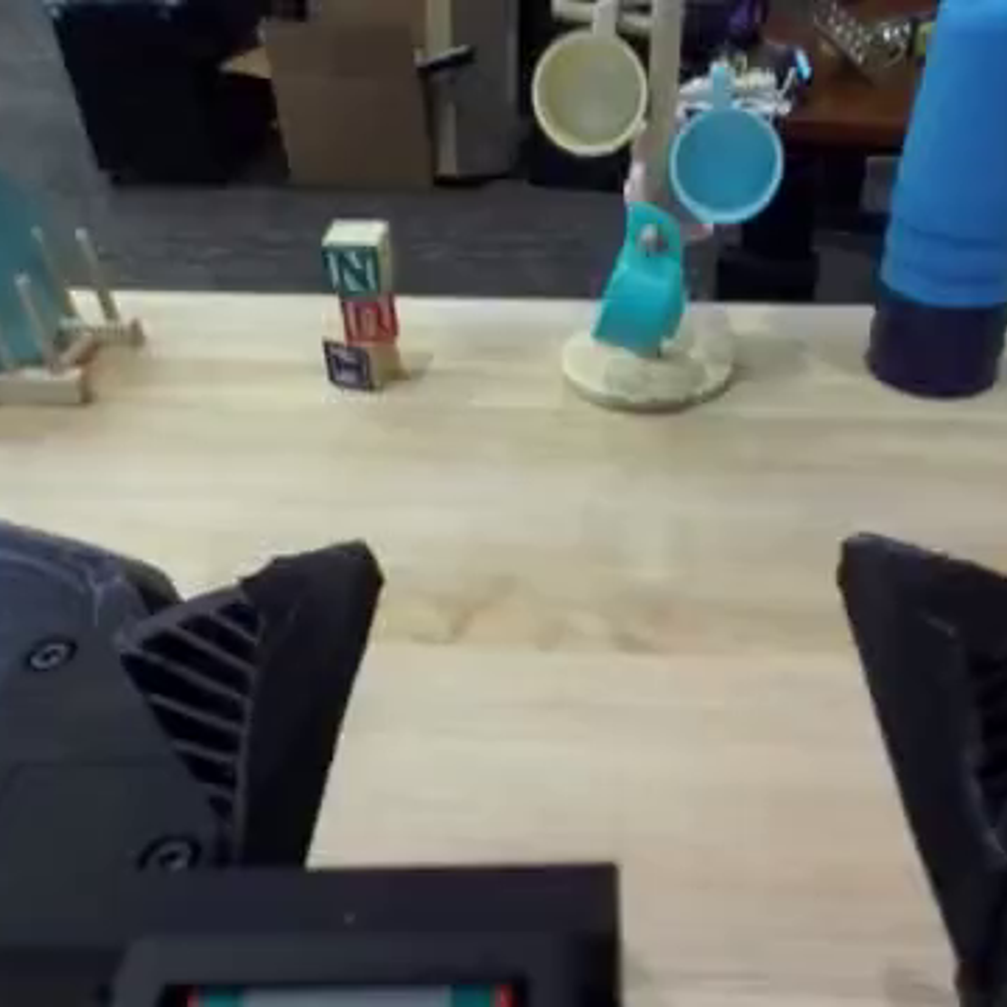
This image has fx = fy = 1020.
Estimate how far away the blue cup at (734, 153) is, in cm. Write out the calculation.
Physical size ≈ 5.4 cm
Opposite edges: (684, 127), (781, 177)
Size in the image = √((781 - 684)² + (177 - 127)²) = 109 px
Depth = focal length · physical size / size in the image = 1020 · 5.4 / 109 = 50.5 cm
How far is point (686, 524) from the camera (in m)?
0.483
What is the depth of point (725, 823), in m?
0.353
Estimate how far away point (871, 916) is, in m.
0.325
